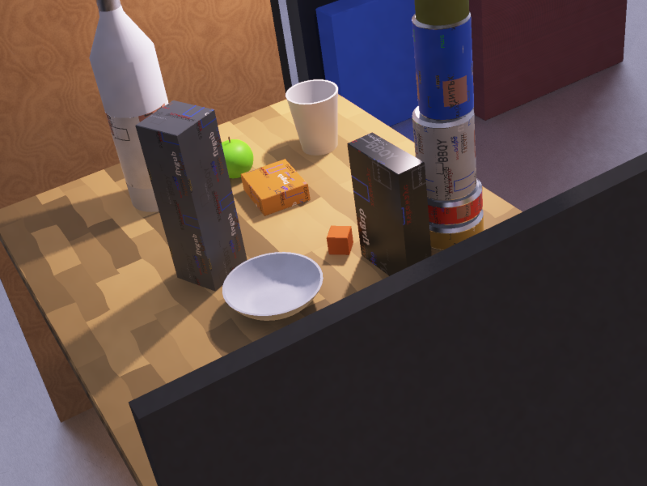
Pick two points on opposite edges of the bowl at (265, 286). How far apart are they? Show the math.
Real size ~ 12.0 cm
Endpoints: (222, 286), (320, 286)
Apparent size = 320 - 222 = 98 px
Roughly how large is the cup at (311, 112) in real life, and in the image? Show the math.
Real size ~ 11.5 cm
Endpoints: (311, 80), (311, 155)
Apparent size = 155 - 80 = 75 px
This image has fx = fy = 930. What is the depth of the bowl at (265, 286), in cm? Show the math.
Depth = focal length * real size / apparent size = 930 * 12.0 / 98 = 113.9 cm
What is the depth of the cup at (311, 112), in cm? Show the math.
Depth = focal length * real size / apparent size = 930 * 11.5 / 75 = 142.6 cm
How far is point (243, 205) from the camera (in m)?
1.338
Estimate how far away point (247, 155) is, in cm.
137.5
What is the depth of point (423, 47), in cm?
104.3
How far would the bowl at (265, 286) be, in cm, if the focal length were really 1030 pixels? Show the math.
Depth = focal length * real size / apparent size = 1030 * 12.0 / 98 = 126.1 cm
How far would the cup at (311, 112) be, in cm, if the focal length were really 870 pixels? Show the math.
Depth = focal length * real size / apparent size = 870 * 11.5 / 75 = 133.4 cm
